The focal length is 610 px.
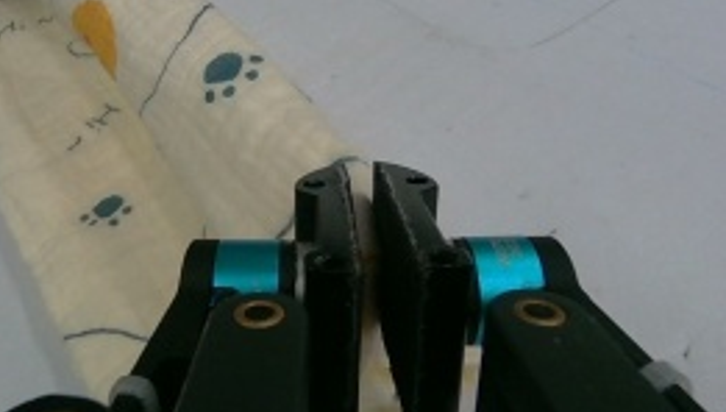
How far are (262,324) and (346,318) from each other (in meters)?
0.013

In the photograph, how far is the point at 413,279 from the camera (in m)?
0.080

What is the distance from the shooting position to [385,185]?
97 millimetres

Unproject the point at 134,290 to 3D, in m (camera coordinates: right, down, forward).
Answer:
(-0.067, 0.025, 0.172)

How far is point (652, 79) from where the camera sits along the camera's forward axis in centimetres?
20.2

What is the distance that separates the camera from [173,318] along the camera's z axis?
0.075 meters

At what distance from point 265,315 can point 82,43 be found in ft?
0.766

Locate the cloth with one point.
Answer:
(129, 96)

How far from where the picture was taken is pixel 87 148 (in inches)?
8.34

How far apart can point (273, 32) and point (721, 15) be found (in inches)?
6.29

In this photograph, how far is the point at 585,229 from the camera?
17.2 centimetres

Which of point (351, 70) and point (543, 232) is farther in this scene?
point (351, 70)

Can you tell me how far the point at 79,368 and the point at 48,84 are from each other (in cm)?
13.6

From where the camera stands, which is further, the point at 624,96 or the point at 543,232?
the point at 624,96

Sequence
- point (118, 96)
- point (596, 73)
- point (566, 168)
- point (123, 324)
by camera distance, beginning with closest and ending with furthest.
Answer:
point (123, 324), point (566, 168), point (596, 73), point (118, 96)

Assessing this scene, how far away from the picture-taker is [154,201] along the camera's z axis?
195 millimetres

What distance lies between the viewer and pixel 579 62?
0.692 ft

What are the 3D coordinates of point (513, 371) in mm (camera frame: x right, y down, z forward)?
(16, 17, 66)
